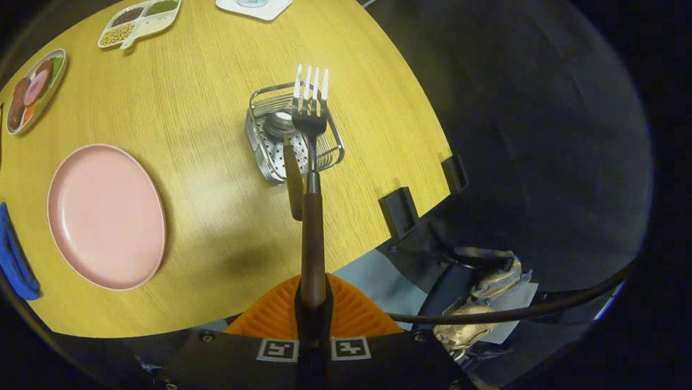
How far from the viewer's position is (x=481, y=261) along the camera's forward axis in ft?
3.255

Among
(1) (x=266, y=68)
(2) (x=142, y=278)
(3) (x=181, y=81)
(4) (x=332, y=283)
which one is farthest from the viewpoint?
(1) (x=266, y=68)

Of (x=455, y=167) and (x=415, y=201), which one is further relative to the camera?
(x=455, y=167)

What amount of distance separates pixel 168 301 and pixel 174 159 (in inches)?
8.63

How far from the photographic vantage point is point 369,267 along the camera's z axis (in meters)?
1.361

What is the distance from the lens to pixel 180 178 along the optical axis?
23.3 centimetres

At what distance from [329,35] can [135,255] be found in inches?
20.69

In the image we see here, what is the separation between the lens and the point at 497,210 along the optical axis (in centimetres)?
78.4

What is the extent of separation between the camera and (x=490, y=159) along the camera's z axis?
2.234ft

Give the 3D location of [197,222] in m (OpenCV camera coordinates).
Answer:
(-0.180, 0.041, 0.241)

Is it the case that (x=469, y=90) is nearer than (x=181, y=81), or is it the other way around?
(x=181, y=81)

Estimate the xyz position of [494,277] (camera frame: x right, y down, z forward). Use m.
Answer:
(0.694, 0.431, 0.850)

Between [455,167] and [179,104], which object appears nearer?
[179,104]

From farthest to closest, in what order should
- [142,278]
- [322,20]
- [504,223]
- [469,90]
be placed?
[504,223], [469,90], [322,20], [142,278]

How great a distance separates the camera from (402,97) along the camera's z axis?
421mm

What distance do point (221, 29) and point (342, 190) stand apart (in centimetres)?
38.1

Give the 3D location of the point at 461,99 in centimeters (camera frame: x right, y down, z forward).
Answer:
(38.1, -34.1, 62.4)

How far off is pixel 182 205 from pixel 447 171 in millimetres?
475

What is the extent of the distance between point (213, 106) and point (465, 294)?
1224mm

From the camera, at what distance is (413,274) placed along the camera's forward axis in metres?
1.501

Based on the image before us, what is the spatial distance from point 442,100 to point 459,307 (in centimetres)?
101.0

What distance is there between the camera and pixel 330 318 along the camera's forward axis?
92mm

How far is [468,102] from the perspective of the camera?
61.0cm
